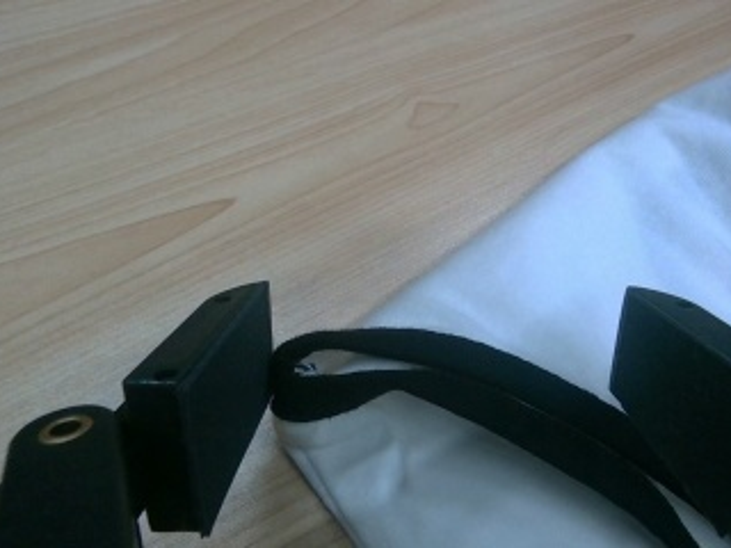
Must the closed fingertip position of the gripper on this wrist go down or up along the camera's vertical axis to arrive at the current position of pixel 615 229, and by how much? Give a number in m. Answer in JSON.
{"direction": "up", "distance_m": 0.020}

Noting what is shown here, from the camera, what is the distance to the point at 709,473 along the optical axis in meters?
0.069

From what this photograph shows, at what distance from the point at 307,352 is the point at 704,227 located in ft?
0.409

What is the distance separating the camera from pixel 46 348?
0.125 m

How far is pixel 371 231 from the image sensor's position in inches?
5.70

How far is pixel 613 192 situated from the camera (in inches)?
5.57

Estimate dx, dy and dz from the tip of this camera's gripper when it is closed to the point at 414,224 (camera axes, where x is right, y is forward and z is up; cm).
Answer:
(-0.2, 3.4, 2.2)

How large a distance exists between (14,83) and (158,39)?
49mm

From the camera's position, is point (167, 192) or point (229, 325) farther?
point (167, 192)

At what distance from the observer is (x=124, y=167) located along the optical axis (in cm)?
15.6

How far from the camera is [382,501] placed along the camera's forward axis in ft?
0.337

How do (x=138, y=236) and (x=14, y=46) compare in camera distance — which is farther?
(x=14, y=46)

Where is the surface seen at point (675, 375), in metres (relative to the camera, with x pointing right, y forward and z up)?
(0.049, 0.076, -0.016)

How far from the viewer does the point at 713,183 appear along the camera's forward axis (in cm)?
14.3

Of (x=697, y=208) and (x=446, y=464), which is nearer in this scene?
(x=446, y=464)

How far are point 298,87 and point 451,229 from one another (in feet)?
0.255

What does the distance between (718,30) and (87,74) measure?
9.91 inches

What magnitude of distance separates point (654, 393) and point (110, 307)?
0.125 metres

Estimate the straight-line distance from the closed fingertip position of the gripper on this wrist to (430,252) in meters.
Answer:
0.032

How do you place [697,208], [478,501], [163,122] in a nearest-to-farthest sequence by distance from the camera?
[478,501] < [697,208] < [163,122]

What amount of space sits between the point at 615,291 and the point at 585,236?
1.7 cm

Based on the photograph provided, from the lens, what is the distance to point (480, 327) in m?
0.111

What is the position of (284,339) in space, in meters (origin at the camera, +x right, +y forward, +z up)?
(-0.020, 0.127, -0.016)

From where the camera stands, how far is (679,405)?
0.075m

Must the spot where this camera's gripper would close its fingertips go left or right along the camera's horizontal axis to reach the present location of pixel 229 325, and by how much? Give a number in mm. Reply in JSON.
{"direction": "left", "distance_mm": 38}

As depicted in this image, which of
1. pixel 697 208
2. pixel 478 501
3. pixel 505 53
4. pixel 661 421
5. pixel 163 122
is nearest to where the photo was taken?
pixel 661 421

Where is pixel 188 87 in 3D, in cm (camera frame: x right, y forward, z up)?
(-6.1, 17.5, 6.4)
